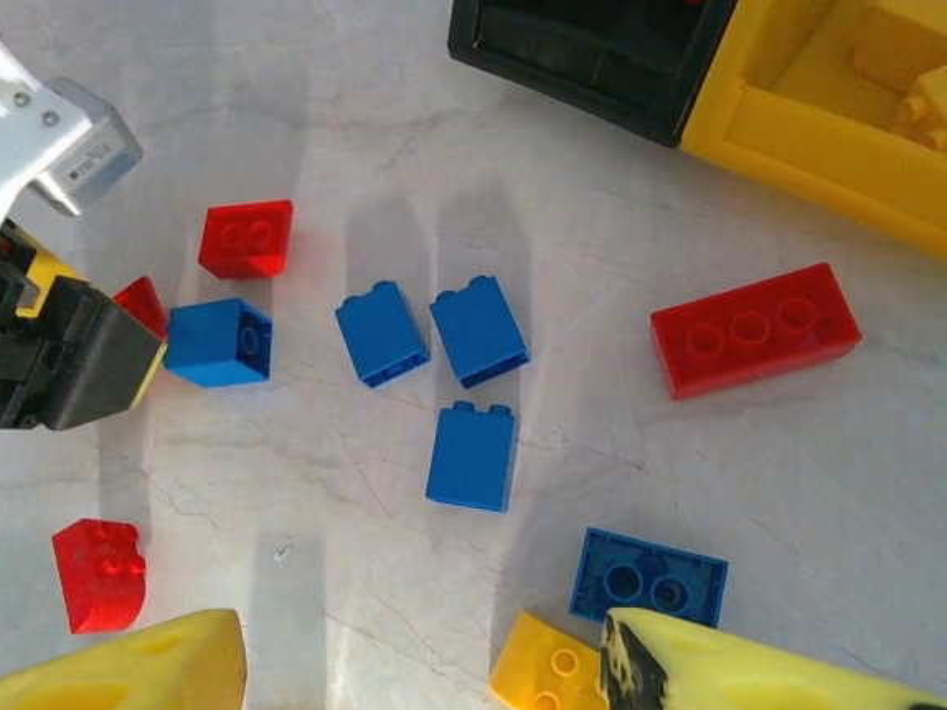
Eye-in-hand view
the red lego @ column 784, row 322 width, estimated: 3.4cm
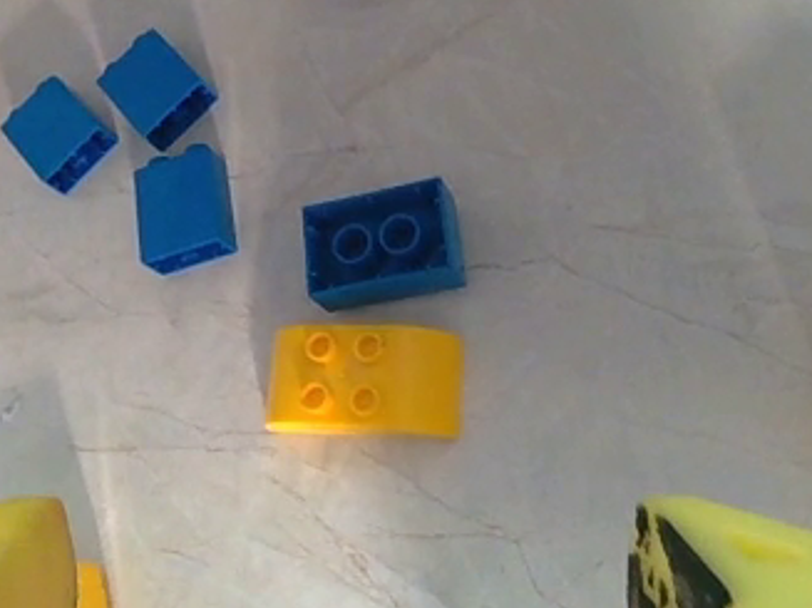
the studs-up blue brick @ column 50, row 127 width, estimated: 4.0cm
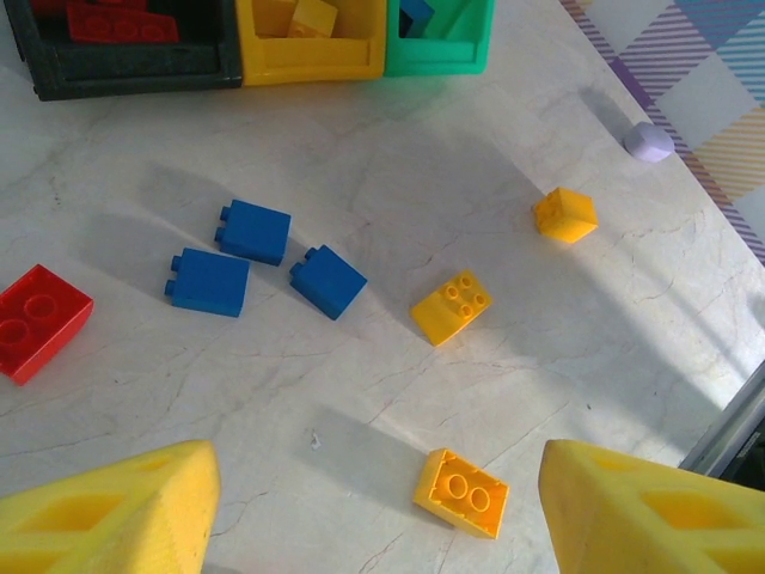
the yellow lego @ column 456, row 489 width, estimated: 3.4cm
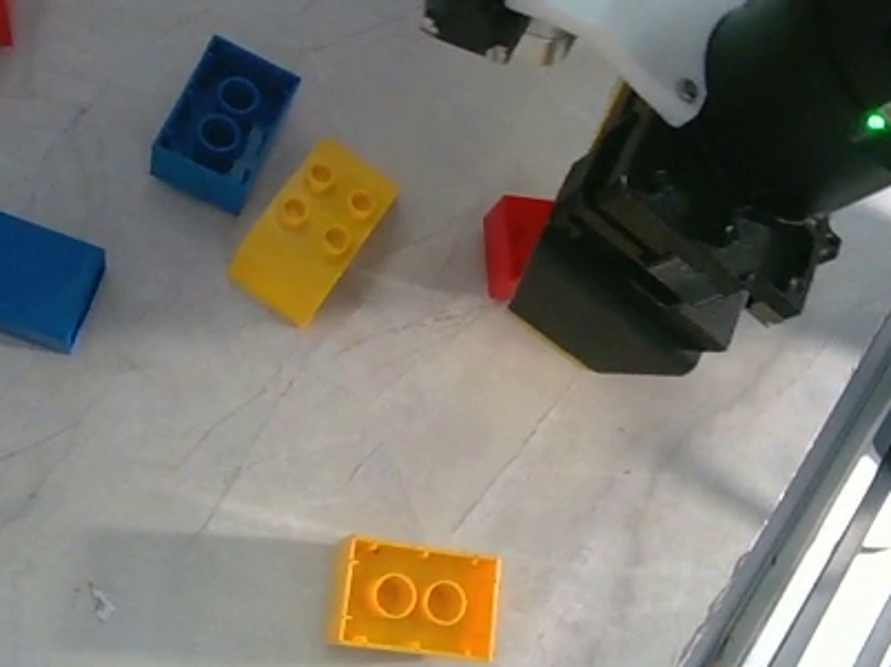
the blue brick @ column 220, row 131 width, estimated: 3.1cm
